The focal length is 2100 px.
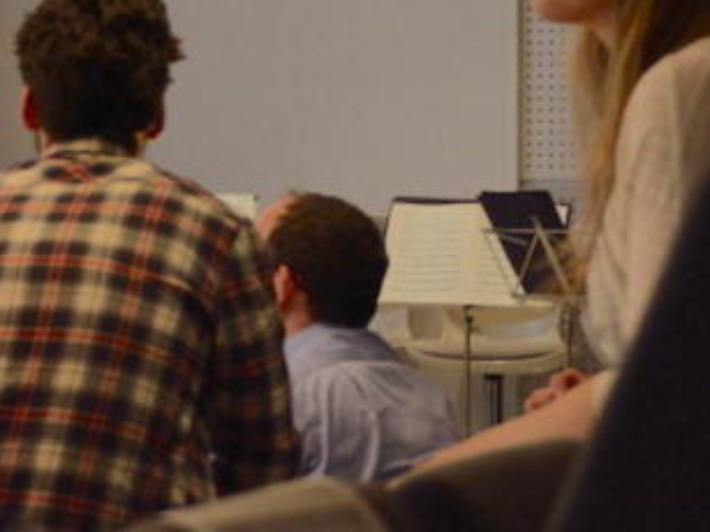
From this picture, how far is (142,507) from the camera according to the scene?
6.55ft

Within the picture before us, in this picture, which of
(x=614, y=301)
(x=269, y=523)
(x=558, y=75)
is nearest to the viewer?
(x=269, y=523)

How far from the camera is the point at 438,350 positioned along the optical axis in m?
5.93

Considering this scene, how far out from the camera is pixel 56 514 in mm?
1964

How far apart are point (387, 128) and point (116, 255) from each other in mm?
5090

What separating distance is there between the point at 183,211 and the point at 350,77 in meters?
5.09

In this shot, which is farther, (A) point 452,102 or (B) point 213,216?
(A) point 452,102

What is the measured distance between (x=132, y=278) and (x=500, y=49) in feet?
16.7

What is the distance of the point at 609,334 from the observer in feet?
5.26

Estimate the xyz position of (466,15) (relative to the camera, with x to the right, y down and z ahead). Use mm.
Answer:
(365, -829, 7021)

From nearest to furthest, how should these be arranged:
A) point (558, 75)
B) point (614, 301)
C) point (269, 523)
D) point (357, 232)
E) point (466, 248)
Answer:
point (269, 523) < point (614, 301) < point (357, 232) < point (466, 248) < point (558, 75)

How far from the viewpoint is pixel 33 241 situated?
201cm

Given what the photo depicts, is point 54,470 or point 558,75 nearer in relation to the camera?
point 54,470

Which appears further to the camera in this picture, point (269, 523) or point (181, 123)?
point (181, 123)

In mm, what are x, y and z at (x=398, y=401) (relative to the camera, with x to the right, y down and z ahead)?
(53, 168, 2675)

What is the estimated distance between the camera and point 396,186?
277 inches

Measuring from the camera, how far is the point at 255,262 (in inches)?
82.6

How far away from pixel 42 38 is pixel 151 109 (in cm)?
14

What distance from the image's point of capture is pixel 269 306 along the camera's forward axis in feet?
6.96

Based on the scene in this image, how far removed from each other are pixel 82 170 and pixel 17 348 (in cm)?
21

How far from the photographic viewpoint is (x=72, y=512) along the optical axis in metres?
1.96

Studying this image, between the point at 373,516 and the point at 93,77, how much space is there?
1056mm

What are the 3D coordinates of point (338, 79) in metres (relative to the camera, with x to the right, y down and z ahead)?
(-0.05, -0.63, 7.11)
